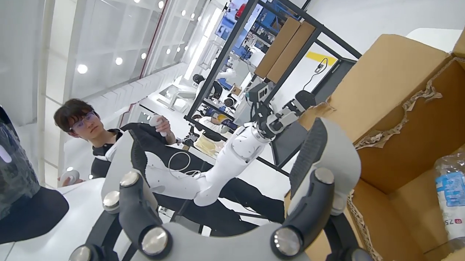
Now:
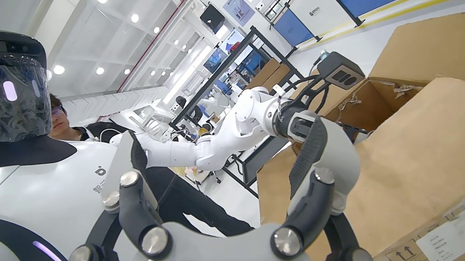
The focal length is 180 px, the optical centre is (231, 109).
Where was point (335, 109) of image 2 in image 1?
[398, 109]
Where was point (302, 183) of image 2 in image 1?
on the gripper
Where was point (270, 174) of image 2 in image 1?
hidden
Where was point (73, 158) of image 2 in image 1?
[66, 222]
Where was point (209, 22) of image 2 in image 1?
out of view
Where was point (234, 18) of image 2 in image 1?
out of view
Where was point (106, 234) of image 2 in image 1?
on the gripper
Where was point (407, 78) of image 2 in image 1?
out of view
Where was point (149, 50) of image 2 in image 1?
[159, 28]
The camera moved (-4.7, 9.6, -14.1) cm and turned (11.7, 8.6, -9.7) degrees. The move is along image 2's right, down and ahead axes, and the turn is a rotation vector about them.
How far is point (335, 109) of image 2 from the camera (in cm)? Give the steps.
Same point in image 1: (398, 109)
Lens distortion: too large to triangulate
Depth: about 43.2 cm
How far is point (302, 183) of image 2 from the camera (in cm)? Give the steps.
Same point in image 1: it moves with the camera, so can't triangulate
Depth: about 8.0 cm
